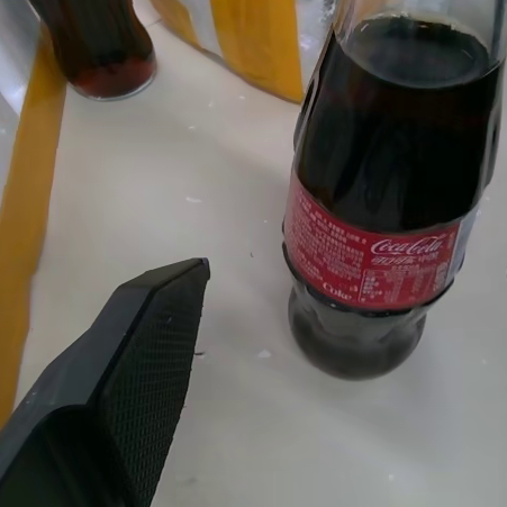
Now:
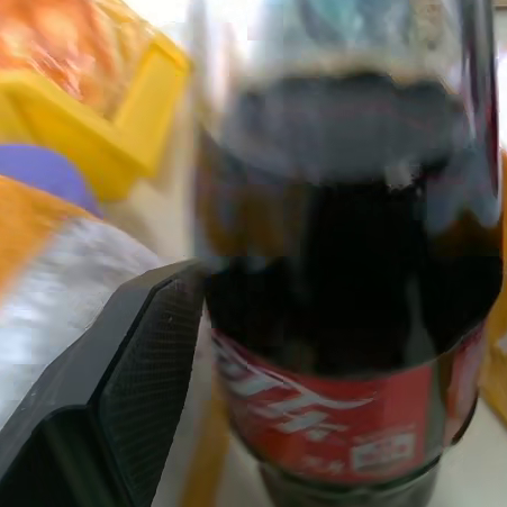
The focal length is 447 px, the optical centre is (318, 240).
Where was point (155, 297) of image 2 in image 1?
on the gripper
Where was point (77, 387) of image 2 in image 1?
on the gripper
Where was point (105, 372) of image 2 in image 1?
on the gripper
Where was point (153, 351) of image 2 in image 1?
on the gripper
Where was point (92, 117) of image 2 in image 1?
out of view
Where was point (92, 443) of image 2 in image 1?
on the gripper
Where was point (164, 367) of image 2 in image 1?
on the gripper
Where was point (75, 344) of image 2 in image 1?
on the gripper
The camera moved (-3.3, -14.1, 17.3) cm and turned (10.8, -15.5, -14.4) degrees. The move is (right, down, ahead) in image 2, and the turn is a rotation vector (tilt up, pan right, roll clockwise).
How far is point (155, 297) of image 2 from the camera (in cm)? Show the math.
In image 1: it moves with the camera, so can't triangulate
Depth ≈ 7.5 cm
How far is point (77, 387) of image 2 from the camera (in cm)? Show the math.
In image 1: it moves with the camera, so can't triangulate
Depth ≈ 5.8 cm
